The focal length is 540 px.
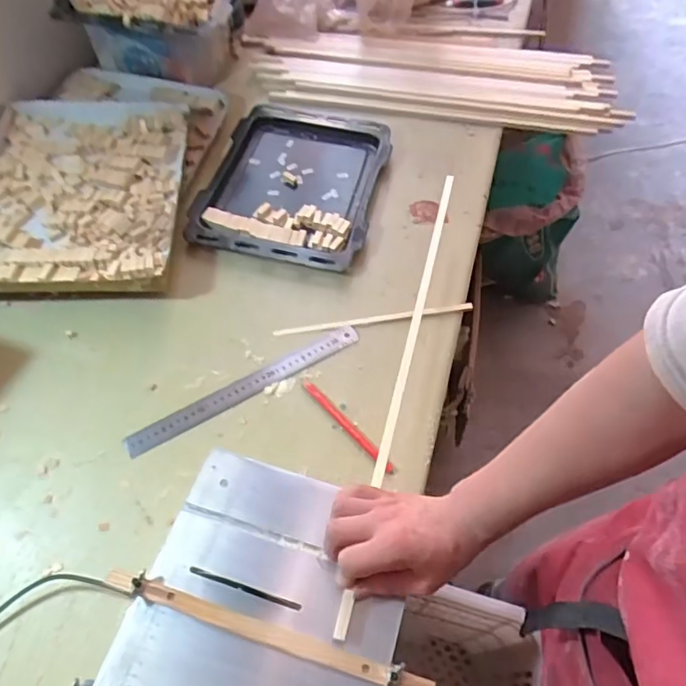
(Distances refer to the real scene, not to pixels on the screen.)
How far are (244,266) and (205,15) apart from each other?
1.364 ft

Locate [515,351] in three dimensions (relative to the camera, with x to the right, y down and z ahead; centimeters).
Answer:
(51.8, 2.7, 161.6)

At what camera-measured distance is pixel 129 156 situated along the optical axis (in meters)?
0.861

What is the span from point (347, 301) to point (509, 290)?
43.79 inches

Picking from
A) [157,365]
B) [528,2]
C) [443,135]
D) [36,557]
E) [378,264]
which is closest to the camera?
[36,557]

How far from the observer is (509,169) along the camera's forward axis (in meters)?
1.447

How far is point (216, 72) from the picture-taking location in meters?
1.001

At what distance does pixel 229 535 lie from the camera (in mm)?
511

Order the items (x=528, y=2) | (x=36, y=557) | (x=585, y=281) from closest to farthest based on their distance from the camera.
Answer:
1. (x=36, y=557)
2. (x=528, y=2)
3. (x=585, y=281)

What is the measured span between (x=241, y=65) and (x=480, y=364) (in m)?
1.002

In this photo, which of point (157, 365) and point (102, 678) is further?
point (157, 365)

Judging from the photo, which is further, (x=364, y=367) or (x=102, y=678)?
(x=364, y=367)

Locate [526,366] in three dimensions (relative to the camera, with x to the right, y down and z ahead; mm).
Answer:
(540, 70, 1584)

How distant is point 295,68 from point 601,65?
64.9cm

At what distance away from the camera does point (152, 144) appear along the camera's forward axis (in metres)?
0.880

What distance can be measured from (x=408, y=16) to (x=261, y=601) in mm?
1200

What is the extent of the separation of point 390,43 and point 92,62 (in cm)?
59.3

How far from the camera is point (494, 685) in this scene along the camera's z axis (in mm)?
754

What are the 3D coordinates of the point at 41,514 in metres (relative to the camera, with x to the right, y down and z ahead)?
(-0.344, 0.196, 0.614)

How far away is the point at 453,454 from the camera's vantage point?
54.04 inches

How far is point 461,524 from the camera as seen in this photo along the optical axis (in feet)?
1.516

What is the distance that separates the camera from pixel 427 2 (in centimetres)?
121.6

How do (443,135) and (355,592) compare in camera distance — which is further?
(443,135)
